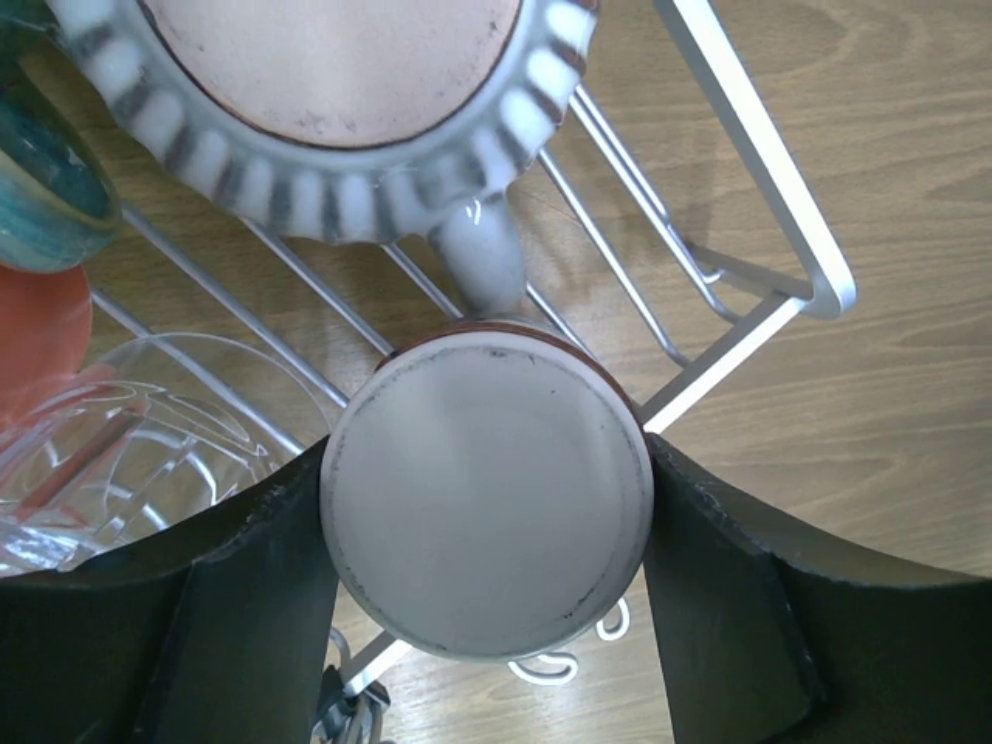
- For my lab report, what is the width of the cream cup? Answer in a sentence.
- That'd be about 2.6 inches.
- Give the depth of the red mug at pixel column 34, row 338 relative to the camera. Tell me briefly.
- Roughly 5.5 inches from the viewpoint.
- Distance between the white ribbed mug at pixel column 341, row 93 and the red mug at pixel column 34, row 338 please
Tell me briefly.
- Roughly 3.9 inches.
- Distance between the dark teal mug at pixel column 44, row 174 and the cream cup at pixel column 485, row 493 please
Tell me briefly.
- Straight line: 4.1 inches.
